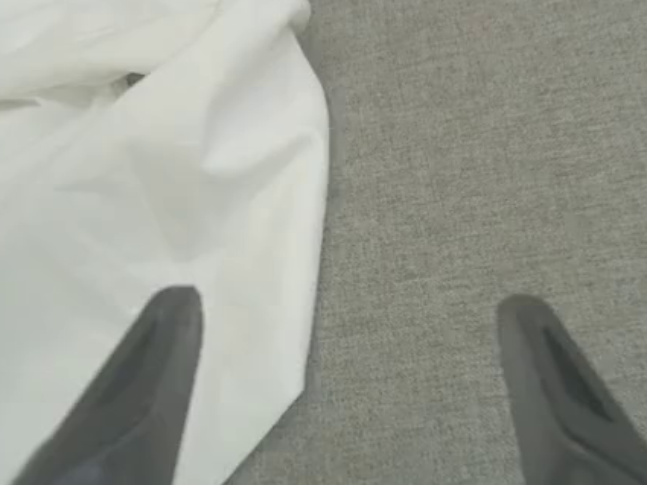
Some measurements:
What's the distance to point (428,61) from the camera position? Tell me briefly. Answer: About 22.2 cm.
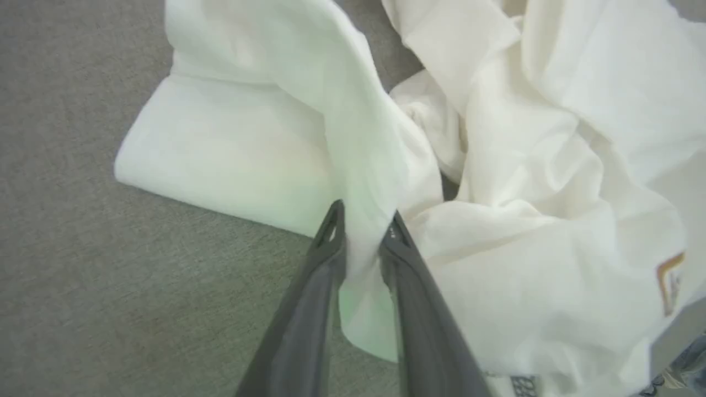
What's the distance to point (54,61) from the camera position? Tell me briefly. Answer: About 11.8 cm.
